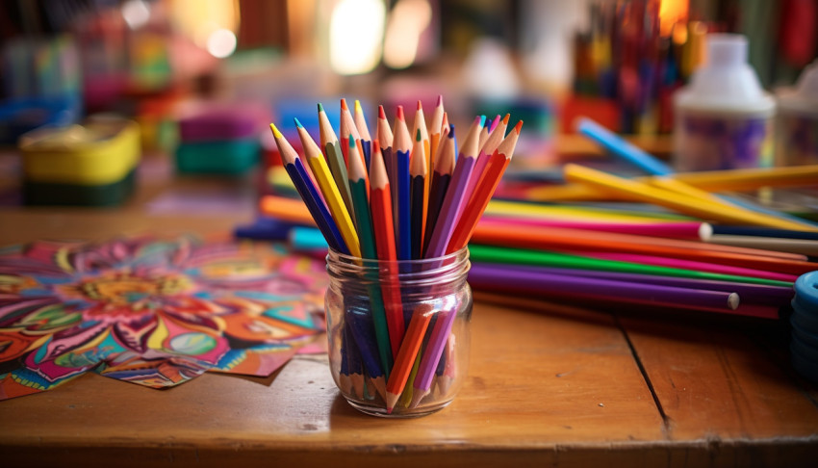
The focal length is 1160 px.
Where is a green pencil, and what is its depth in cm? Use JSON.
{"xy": [599, 265], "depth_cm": 55.9}
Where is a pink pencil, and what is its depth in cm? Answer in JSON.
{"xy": [605, 227], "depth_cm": 57.9}
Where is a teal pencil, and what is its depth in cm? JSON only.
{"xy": [370, 249], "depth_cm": 46.6}
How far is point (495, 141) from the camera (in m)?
0.458
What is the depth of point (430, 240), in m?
0.468
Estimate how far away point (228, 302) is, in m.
0.580
